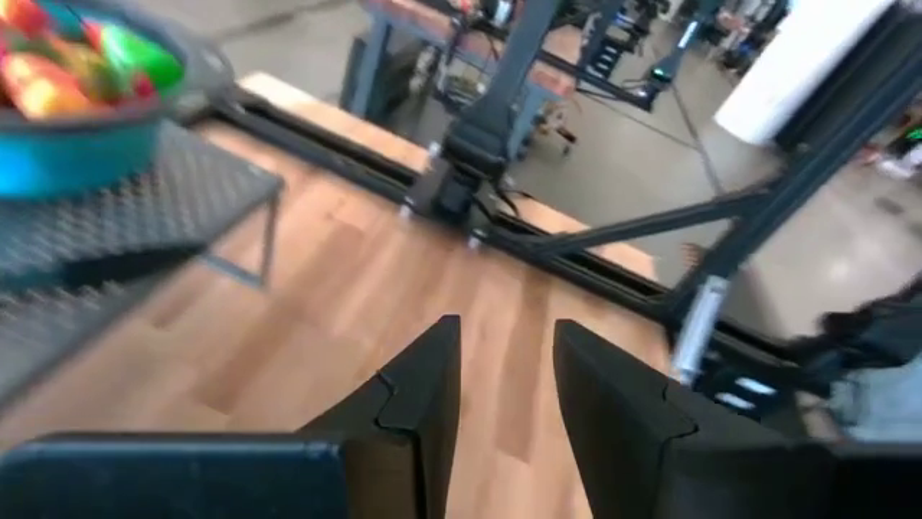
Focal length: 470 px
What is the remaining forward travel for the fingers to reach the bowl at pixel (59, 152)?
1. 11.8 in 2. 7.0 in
2.
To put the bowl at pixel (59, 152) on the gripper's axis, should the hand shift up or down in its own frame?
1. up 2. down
1.
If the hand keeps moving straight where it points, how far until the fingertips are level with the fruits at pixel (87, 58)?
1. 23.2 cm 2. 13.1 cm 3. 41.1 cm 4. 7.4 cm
1.
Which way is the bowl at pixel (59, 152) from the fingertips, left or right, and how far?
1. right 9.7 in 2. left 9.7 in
2.
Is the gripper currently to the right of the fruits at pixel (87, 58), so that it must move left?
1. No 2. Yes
2.
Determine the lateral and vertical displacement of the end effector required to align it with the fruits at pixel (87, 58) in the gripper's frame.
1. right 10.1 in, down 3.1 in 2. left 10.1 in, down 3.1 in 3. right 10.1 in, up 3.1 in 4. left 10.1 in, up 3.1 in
4.
